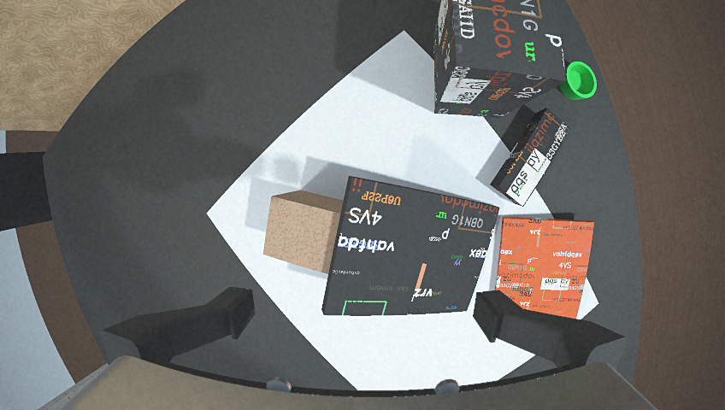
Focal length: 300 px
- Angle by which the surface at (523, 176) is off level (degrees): 0
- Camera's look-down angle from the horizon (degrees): 79
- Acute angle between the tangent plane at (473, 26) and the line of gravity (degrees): 90
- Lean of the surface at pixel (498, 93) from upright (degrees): 0
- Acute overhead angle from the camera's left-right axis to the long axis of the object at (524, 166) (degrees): 56
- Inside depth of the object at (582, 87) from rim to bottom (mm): 18
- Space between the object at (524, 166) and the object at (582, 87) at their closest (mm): 41
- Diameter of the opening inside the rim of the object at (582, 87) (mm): 34
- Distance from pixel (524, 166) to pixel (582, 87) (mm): 135
